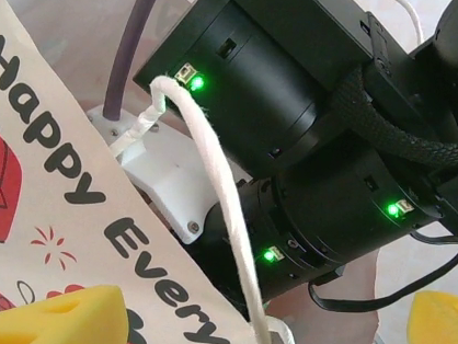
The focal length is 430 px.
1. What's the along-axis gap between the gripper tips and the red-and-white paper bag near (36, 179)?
Roughly 0.078 m ahead of the tips.
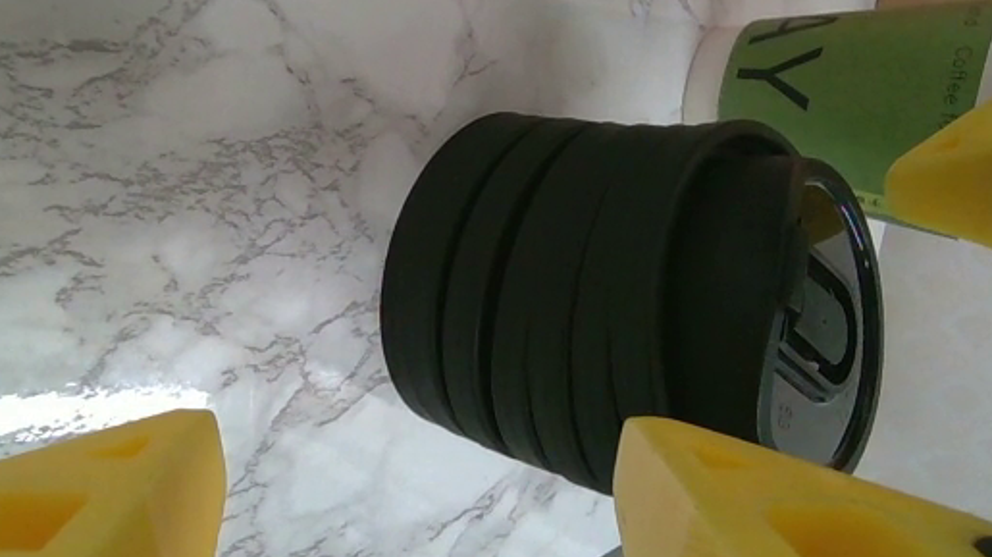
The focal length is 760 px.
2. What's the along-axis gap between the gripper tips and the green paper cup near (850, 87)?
Roughly 0.172 m ahead of the tips.
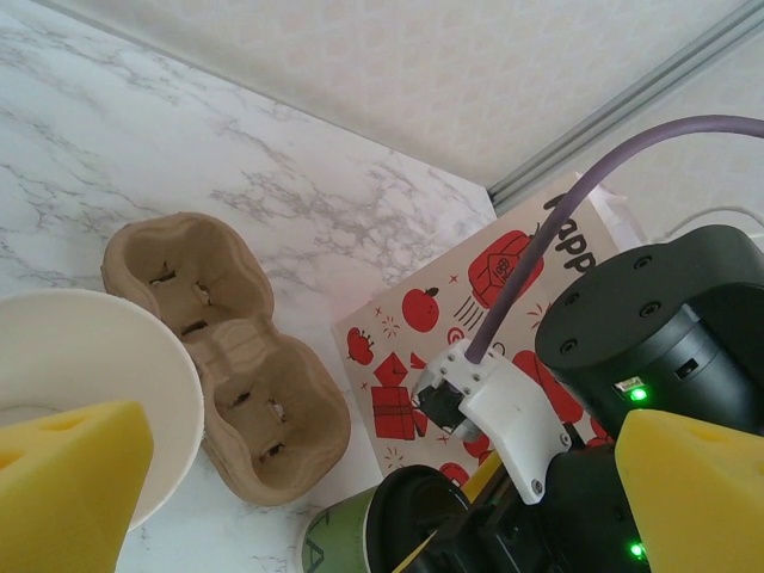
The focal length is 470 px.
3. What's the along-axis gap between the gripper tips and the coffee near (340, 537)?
Roughly 0.109 m ahead of the tips.
